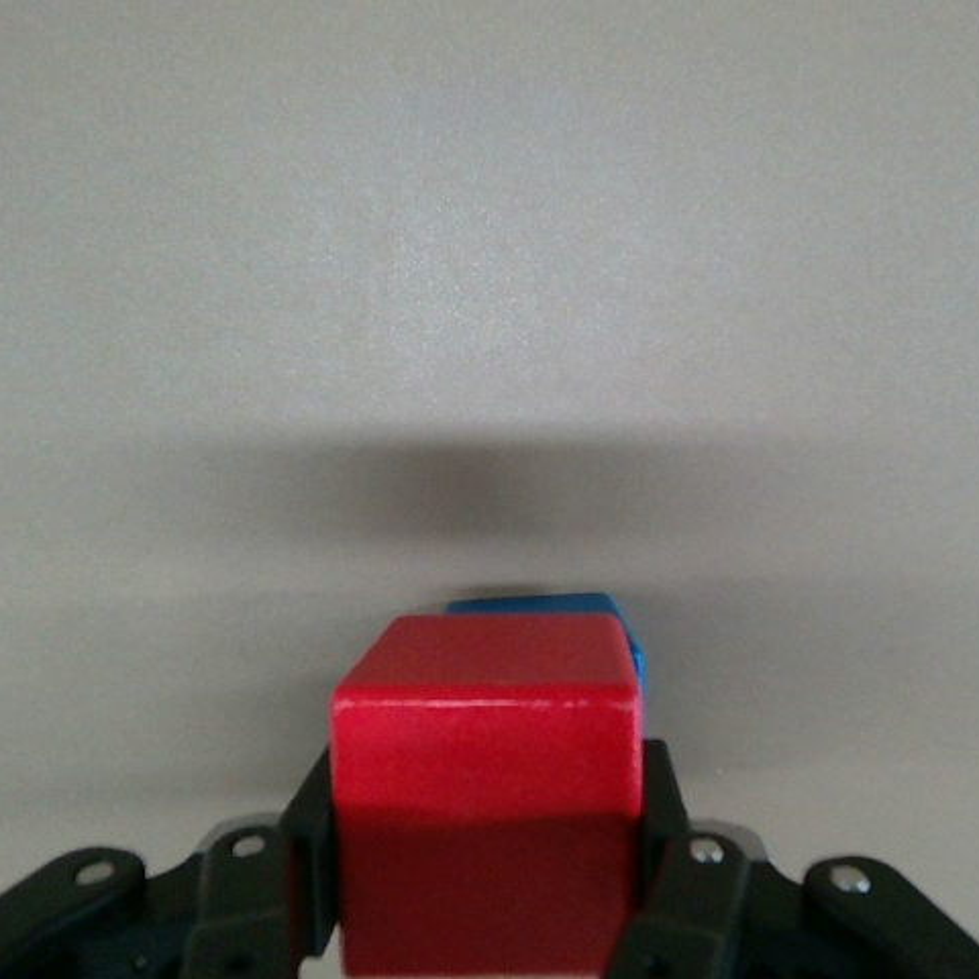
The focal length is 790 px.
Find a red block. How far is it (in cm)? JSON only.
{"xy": [484, 729], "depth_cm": 12.7}
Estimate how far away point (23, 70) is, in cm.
19.7
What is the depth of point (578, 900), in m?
0.129
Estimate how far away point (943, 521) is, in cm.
23.5
